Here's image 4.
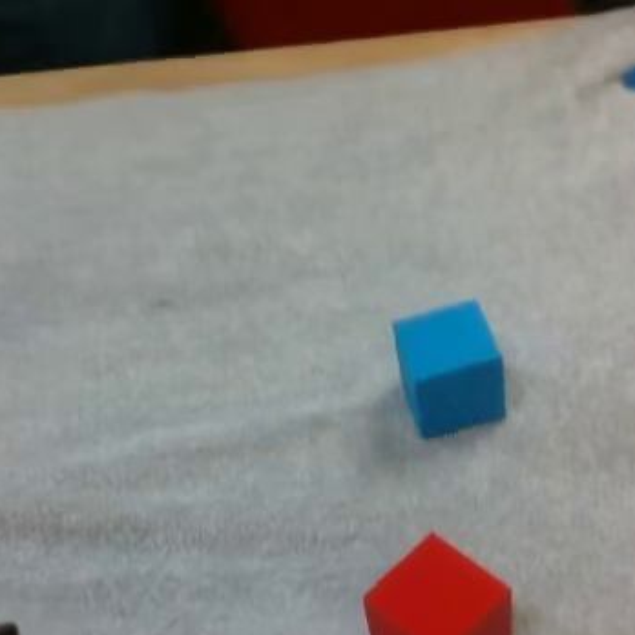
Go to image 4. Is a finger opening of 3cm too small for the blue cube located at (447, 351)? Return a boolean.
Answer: True
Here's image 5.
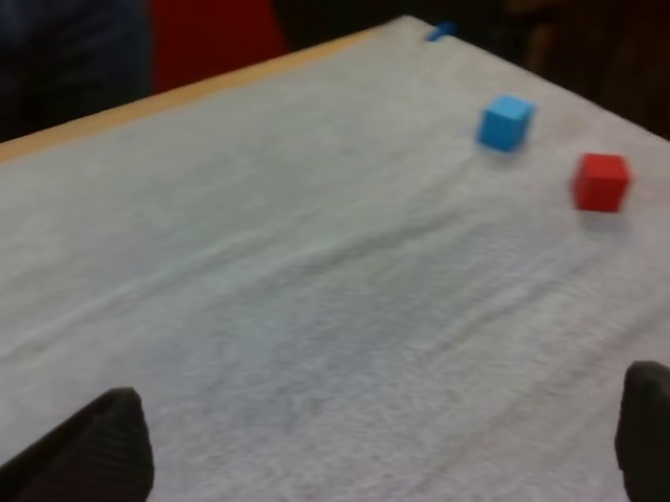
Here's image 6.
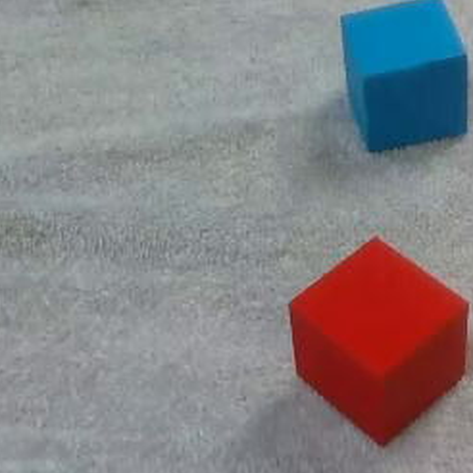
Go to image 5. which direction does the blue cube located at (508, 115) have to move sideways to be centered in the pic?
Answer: Left
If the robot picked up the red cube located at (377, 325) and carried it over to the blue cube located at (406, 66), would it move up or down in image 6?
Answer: Up
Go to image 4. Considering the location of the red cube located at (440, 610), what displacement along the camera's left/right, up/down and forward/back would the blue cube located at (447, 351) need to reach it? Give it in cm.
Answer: Left 1.1cm, down 10.2cm, back 7.5cm
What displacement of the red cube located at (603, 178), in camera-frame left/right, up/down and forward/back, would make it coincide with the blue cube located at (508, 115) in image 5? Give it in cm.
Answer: Left 6.5cm, up 7.0cm, forward 6.8cm
